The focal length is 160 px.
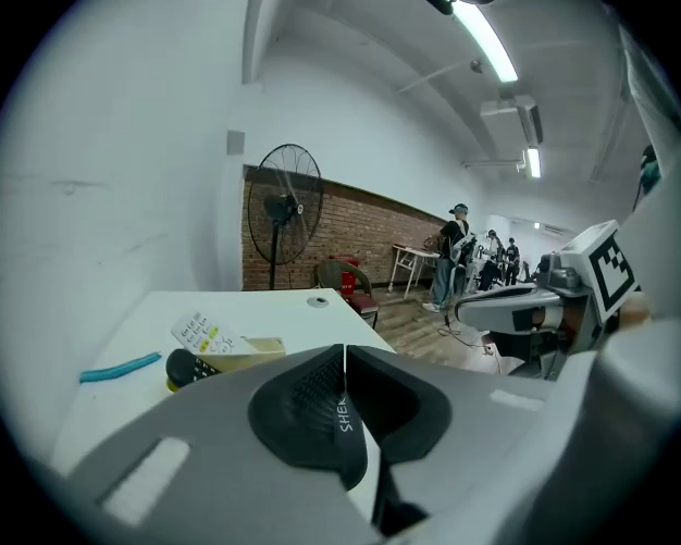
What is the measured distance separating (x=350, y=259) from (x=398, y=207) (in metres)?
1.17

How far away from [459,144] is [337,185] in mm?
3005

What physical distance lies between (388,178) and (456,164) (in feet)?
6.53

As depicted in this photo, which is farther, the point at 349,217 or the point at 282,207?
the point at 349,217

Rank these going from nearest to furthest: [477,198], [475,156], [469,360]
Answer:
[469,360] → [475,156] → [477,198]

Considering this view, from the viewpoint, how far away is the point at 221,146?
872 mm

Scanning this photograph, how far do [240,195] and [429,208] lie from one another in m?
2.78

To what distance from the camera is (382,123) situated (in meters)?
1.62

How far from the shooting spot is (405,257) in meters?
2.60

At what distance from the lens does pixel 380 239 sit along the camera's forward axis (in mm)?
2382

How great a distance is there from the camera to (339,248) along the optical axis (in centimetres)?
211.9

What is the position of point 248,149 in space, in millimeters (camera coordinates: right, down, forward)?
(-835, -1109, 1160)

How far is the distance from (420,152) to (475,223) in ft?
9.97

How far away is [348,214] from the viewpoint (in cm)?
201.4

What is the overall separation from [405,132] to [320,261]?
2.20 m

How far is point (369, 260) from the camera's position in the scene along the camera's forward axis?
7.909ft

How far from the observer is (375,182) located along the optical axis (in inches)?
74.79

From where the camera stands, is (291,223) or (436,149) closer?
(291,223)

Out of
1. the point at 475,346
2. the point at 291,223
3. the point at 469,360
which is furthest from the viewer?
the point at 475,346

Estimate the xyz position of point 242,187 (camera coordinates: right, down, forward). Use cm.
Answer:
(-94.2, -80.8, 132.8)

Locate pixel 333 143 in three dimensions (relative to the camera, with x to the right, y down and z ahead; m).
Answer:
(-0.079, -1.391, 1.486)

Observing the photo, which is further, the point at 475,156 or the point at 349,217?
the point at 475,156

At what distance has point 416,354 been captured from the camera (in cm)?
135.8
